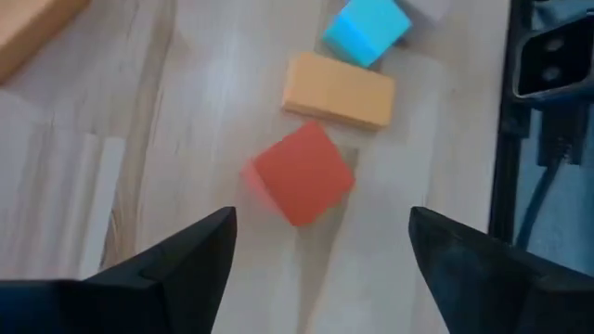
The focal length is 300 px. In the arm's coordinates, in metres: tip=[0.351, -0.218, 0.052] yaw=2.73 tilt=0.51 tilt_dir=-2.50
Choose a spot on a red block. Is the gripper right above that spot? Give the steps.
Red block: at (302, 173)
Spot straight below the gripper: (289, 213)
Error right in the image ≈ -0.010 m, ignoring height (the point only appears right of the landing spot because of the viewpoint)
Error up in the image ≈ 0.018 m
Image right, in the arm's axes = (cos(yaw), sin(yaw)) = (cos(2.73), sin(2.73)) = (-0.916, 0.400)
Image up, in the arm's axes = (-sin(yaw), cos(yaw)) = (-0.400, -0.916)
Move = error right * image right + error up * image up = -0.010 * (-0.916, 0.400) + 0.018 * (-0.400, -0.916) = (0.002, -0.020) m
Goal = tip + move = (0.351, -0.218) + (0.002, -0.020) = (0.353, -0.238) m
Length of the move = sqrt(0.002^2 + (-0.020)^2) = 0.02010 m
Lined up (within 0.02 m)? 0.02010 >= 0.02, so no
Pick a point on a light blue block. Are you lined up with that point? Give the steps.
Light blue block: at (366, 27)
Spot straight below the gripper: (289, 213)
Error right in the image ≈ 0.030 m
Error up in the image ≈ 0.093 m
Image right, in the arm's axes = (cos(yaw), sin(yaw)) = (cos(2.73), sin(2.73)) = (-0.916, 0.400)
Image up, in the arm's axes = (-sin(yaw), cos(yaw)) = (-0.400, -0.916)
Move = error right * image right + error up * image up = 0.030 * (-0.916, 0.400) + 0.093 * (-0.400, -0.916) = (-0.065, -0.073) m
Goal = tip + move = (0.351, -0.218) + (-0.065, -0.073) = (0.286, -0.291) m
Length of the move = sqrt((-0.065)^2 + (-0.073)^2) = 0.098 m
Lined up (within 0.02 m)? 0.098 >= 0.02, so no
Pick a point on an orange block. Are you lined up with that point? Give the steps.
Orange block: at (339, 90)
Spot straight below the gripper: (289, 213)
Error right in the image ≈ 0.023 m
Error up in the image ≈ 0.066 m
Image right, in the arm's axes = (cos(yaw), sin(yaw)) = (cos(2.73), sin(2.73)) = (-0.916, 0.400)
Image up, in the arm's axes = (-sin(yaw), cos(yaw)) = (-0.400, -0.916)
Move = error right * image right + error up * image up = 0.023 * (-0.916, 0.400) + 0.066 * (-0.400, -0.916) = (-0.047, -0.051) m
Goal = tip + move = (0.351, -0.218) + (-0.047, -0.051) = (0.304, -0.269) m
Length of the move = sqrt((-0.047)^2 + (-0.051)^2) = 0.069 m
Lined up (within 0.02 m)? 0.069 >= 0.02, so no
